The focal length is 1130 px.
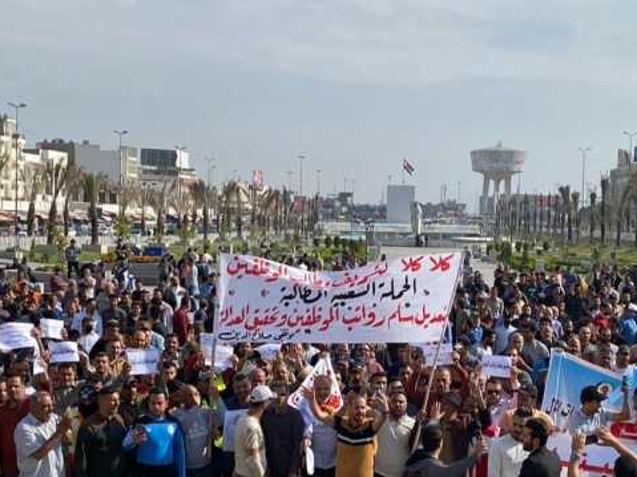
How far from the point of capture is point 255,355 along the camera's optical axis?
37.7 feet

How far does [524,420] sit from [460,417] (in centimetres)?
128

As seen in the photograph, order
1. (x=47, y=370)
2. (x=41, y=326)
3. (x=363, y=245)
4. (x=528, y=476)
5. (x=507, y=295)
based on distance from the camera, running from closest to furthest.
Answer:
(x=528, y=476), (x=47, y=370), (x=41, y=326), (x=507, y=295), (x=363, y=245)

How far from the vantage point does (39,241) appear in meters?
57.6

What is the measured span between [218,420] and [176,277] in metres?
14.9

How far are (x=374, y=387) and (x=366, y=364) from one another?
1829 millimetres

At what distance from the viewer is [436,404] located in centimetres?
942

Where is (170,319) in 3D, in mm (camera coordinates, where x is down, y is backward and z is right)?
(1198, -16751, -2178)

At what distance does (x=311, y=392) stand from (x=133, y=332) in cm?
399

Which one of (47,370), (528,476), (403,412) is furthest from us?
(47,370)

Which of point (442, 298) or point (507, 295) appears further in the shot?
point (507, 295)

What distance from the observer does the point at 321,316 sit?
9.73 metres

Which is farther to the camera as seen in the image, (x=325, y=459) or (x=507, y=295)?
(x=507, y=295)

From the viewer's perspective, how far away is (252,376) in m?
9.30

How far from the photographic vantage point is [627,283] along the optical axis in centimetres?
2580

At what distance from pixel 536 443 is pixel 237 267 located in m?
3.52

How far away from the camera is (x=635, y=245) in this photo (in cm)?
7306

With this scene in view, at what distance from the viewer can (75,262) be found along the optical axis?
3101cm

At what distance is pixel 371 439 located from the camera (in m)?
8.31

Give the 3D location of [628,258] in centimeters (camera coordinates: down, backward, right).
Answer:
(102, -5720, 1583)

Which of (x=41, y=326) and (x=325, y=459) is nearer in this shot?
(x=325, y=459)

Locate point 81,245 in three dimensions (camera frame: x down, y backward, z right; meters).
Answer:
(0.34, -58.08, -12.08)

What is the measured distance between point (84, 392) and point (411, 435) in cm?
263
